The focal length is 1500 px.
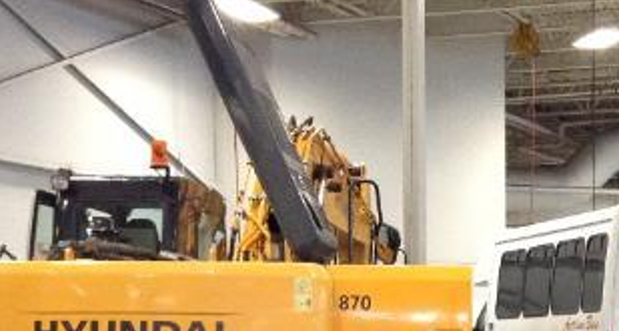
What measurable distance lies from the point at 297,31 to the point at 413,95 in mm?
10355

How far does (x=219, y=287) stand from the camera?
9.86 meters

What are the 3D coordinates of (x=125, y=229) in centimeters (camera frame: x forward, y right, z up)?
(1290, -156, -54)

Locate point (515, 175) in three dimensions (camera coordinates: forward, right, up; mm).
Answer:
(35508, 4906, -240)

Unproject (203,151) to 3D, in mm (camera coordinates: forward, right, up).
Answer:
(25013, -1749, 233)

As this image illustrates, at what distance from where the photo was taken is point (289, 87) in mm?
26145

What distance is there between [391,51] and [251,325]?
1770cm

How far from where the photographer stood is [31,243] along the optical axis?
43.4 feet

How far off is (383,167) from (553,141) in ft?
48.6

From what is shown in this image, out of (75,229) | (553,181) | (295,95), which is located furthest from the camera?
(553,181)

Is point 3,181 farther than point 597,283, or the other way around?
point 3,181

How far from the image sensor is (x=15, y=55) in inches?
832

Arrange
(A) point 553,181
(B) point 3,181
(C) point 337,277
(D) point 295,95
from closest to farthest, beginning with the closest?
1. (C) point 337,277
2. (B) point 3,181
3. (D) point 295,95
4. (A) point 553,181

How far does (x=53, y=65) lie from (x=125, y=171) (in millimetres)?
2398

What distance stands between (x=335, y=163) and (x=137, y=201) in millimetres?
2000

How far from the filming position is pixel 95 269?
390 inches

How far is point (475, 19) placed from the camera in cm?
2747

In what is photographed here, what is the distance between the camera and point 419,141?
15659 millimetres

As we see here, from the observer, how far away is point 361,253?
13.9 m

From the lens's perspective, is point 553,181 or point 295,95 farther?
point 553,181

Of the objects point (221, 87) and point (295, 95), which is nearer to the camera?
point (221, 87)

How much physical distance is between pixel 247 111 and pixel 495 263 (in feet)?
24.6

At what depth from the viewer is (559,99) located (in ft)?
118
